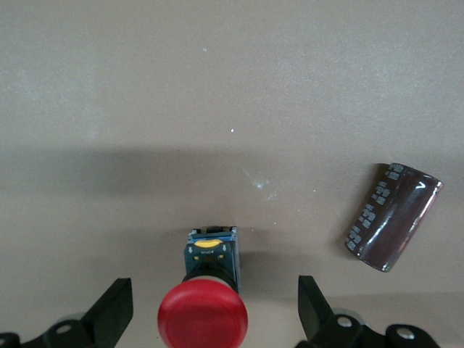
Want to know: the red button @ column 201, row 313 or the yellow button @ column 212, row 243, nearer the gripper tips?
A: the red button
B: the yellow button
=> B
